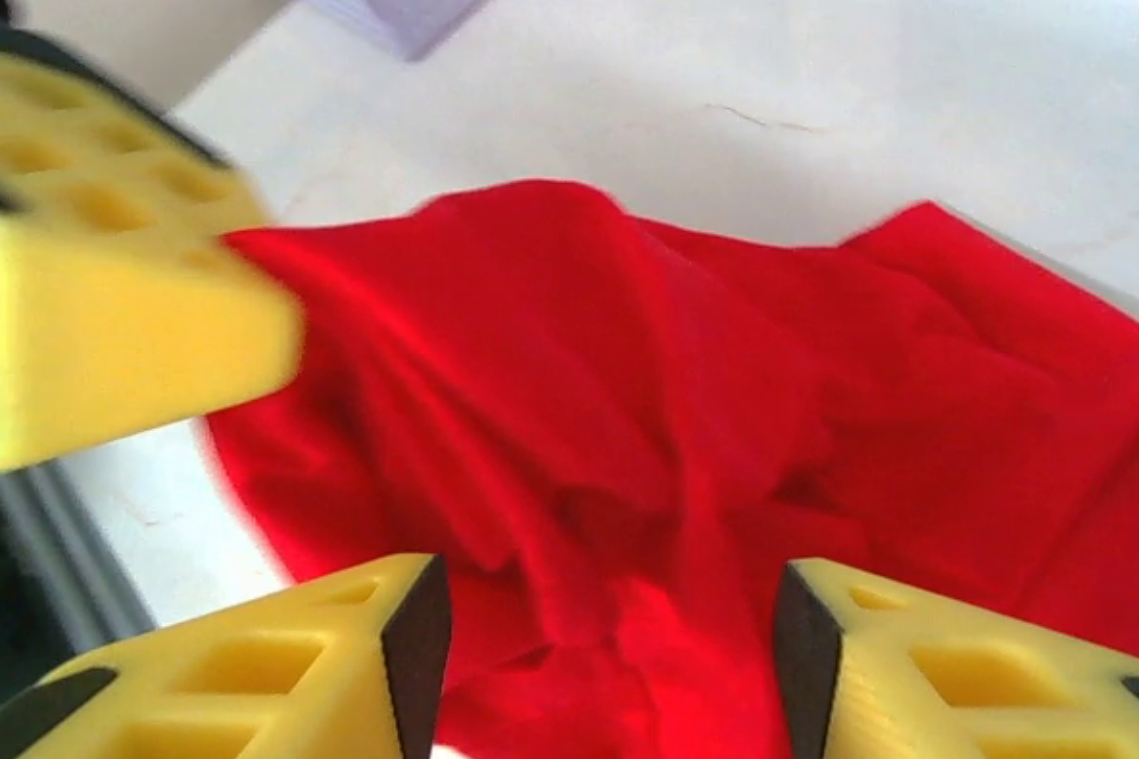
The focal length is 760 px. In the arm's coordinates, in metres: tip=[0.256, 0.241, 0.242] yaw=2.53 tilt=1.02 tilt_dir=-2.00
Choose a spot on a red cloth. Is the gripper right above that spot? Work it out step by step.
Red cloth: at (569, 394)
Spot straight below the gripper: (772, 706)
Offset right in the image ≈ -0.017 m
Offset up in the image ≈ 0.044 m
Image right, in the arm's axes = (cos(yaw), sin(yaw)) = (cos(2.53), sin(2.53)) = (-0.819, 0.574)
Image up, in the arm's axes = (-sin(yaw), cos(yaw)) = (-0.574, -0.819)
Move = offset right · image right + offset up · image up = -0.017 · (-0.819, 0.574) + 0.044 · (-0.574, -0.819) = (-0.011, -0.046) m
Goal = tip + move = (0.256, 0.241) + (-0.011, -0.046) = (0.245, 0.195) m
Distance to move = √((-0.011)² + (-0.046)²) = 0.047 m
Lined up (within 0.02 m)? 0.047 ≥ 0.02, so no
